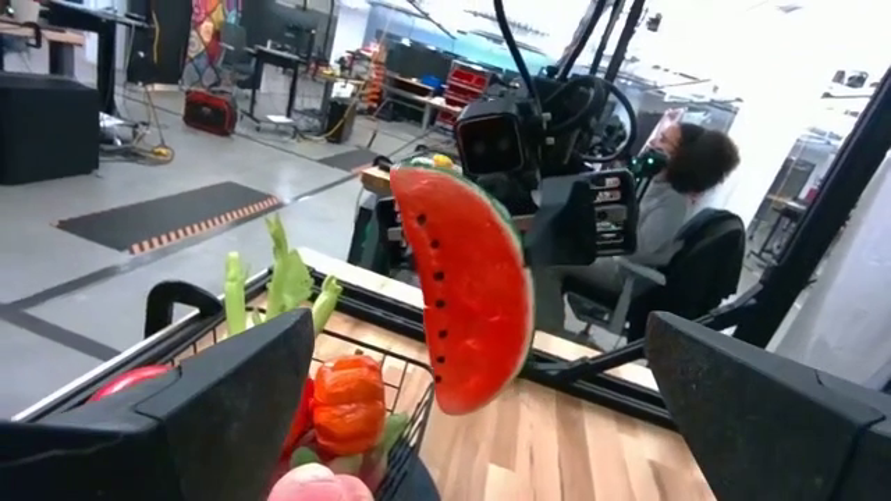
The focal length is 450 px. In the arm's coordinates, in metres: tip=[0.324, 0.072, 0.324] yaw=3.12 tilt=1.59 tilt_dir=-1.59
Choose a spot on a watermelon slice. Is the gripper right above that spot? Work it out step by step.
Watermelon slice: at (467, 299)
Where the gripper would land: below the image
Error right in the image ≈ 0.016 m
Error up in the image ≈ 0.139 m
Image right, in the arm's axes = (cos(yaw), sin(yaw)) = (cos(3.12), sin(3.12)) = (-1.000, 0.022)
Image up, in the arm's axes = (-sin(yaw), cos(yaw)) = (-0.022, -1.000)
Move = error right × image right + error up × image up = 0.016 × (-1.000, 0.022) + 0.139 × (-0.022, -1.000) = (-0.019, -0.139) m
Target = tip + move = (0.324, 0.072) + (-0.019, -0.139) = (0.305, -0.067) m
Distance to move = √((-0.019)² + (-0.139)²) = 0.140 m
Lined up (within 0.02 m)? 0.140 ≥ 0.02, so no
